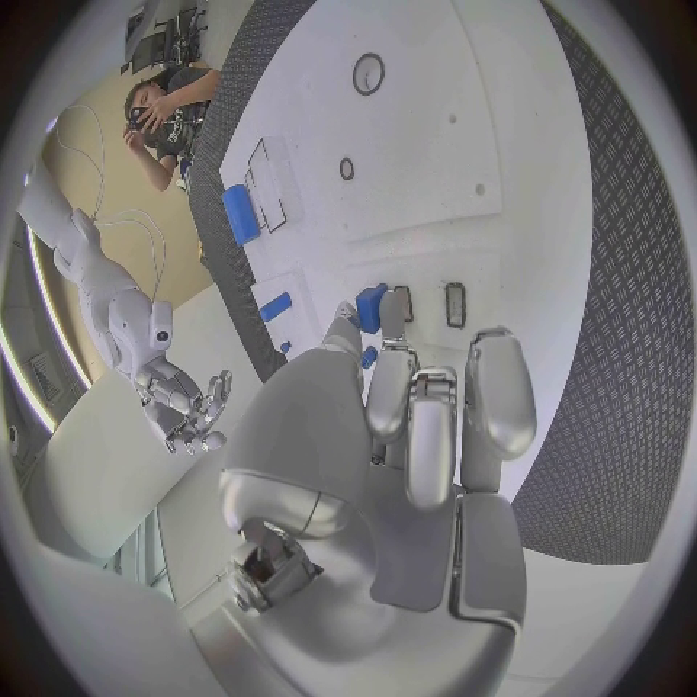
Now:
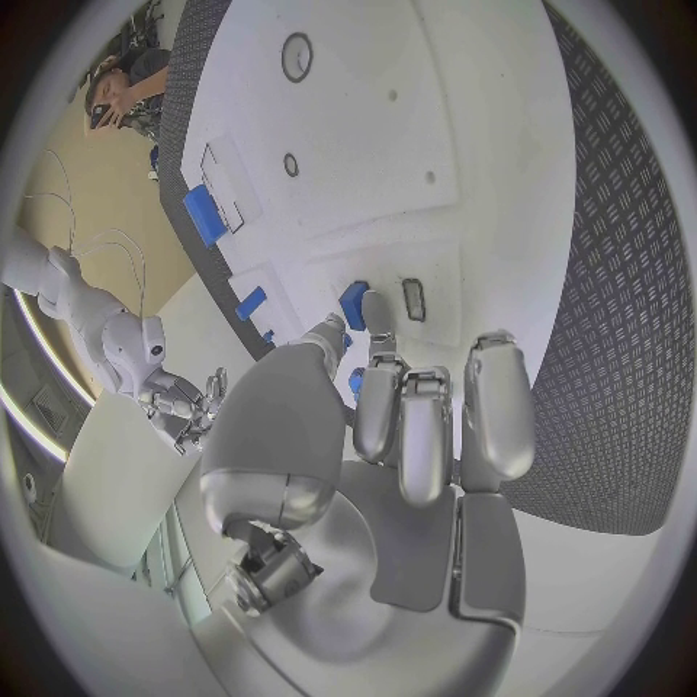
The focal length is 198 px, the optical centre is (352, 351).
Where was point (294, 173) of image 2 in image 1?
[348, 177]
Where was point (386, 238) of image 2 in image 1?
[434, 244]
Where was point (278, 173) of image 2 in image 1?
[331, 176]
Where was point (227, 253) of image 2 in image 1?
[254, 258]
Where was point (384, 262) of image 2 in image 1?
[428, 267]
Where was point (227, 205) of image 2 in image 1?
[269, 203]
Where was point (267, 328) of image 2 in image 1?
[286, 340]
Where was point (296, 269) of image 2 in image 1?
[332, 275]
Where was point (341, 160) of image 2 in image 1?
[400, 168]
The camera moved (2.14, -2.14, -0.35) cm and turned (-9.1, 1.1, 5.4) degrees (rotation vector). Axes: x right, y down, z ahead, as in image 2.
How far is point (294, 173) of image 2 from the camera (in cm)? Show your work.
Same point in image 1: (348, 177)
Lens distortion: too large to triangulate
Depth by eye ≈ 9.9 cm
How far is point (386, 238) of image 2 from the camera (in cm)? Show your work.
Same point in image 1: (434, 244)
Lens distortion: too large to triangulate
Depth by eye ≈ 9.8 cm
